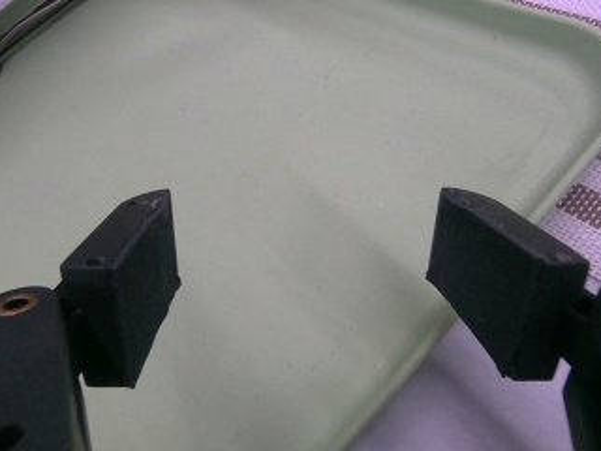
Report the depth value at the bare tray floor at (301, 141). I need it in mm. Close to 172mm.
How do the surface at (246, 44) and the surface at (380, 218) compare, which is closer to the camera? The surface at (380, 218) is nearer.
Need depth of the surface at (46, 194) from the camera. I need it in mm. I'd estimate 203mm.
What's the distance between the bare tray floor at (301, 141) and the surface at (44, 111)? I need it in mm. I get 173mm.
I'm checking: the surface at (406, 307) further than 80mm from the camera? Yes.
Which of the two, the surface at (352, 100) or the surface at (158, 53), is further from the camera? The surface at (158, 53) is more distant.
Is the surface at (44, 111) in excess of 100mm from the lens? Yes.
